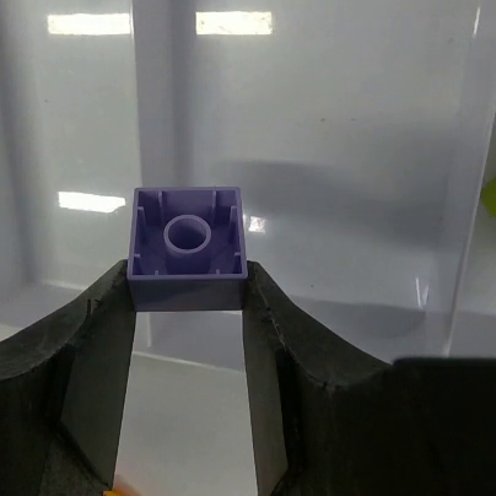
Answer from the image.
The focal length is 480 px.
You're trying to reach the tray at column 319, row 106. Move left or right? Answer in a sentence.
It's right for the tray at column 319, row 106.
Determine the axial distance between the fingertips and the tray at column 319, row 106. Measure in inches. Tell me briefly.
2.2 in more.
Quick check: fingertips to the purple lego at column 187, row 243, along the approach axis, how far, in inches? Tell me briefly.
About 0.2 in.
